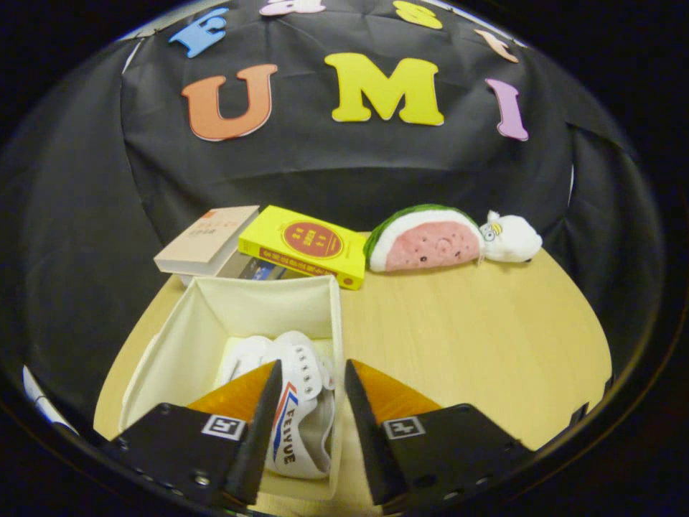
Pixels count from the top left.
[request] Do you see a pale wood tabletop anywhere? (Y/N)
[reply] Y
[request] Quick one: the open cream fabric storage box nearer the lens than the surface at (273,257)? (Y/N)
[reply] Y
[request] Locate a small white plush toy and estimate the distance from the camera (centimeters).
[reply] (511,238), 47.8 cm
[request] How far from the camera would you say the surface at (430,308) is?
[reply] 42.1 cm
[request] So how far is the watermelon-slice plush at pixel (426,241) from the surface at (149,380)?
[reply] 52.7 cm
